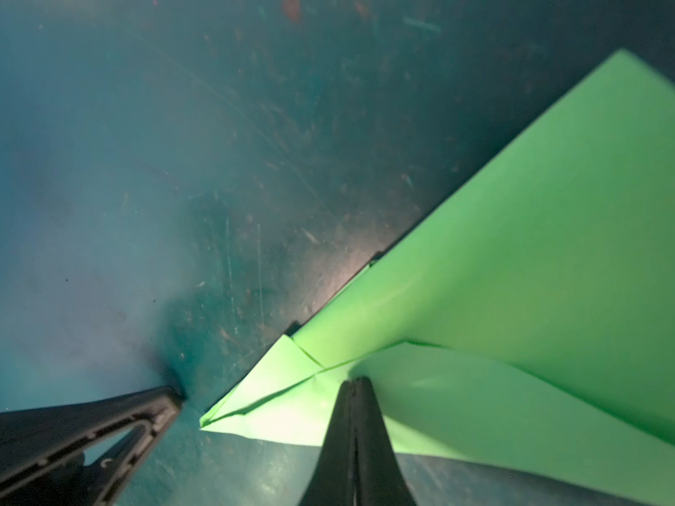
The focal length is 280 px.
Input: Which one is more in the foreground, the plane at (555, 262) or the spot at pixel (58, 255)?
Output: plane at (555, 262)
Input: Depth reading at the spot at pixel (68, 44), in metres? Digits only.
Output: 0.119
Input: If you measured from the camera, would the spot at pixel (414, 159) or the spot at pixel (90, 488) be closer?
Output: spot at pixel (414, 159)
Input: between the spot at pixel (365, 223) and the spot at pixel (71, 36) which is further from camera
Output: spot at pixel (71, 36)
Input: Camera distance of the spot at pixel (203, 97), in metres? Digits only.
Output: 0.094
